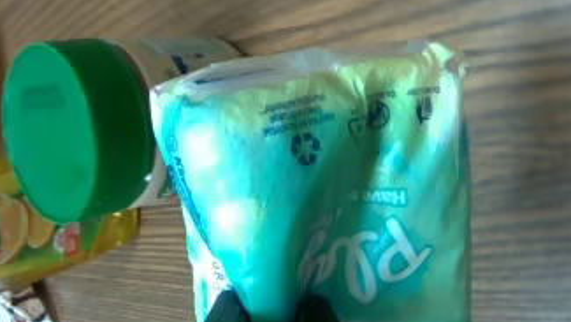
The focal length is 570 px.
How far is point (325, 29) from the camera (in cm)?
22.1
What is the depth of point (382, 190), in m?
0.099
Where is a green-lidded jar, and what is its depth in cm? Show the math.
Position in the image: (86, 161)
Endpoints: (120, 42), (123, 207)
Span in the image = sqrt((123 - 120)^2 + (207 - 42)^2) = 165 px
Real span: about 5.8 cm
Depth = focal length * real span / span in the image = 570 * 5.8 / 165 = 20.0 cm
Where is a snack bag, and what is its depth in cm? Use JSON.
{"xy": [313, 136], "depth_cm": 8.8}
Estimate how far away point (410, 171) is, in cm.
10.0
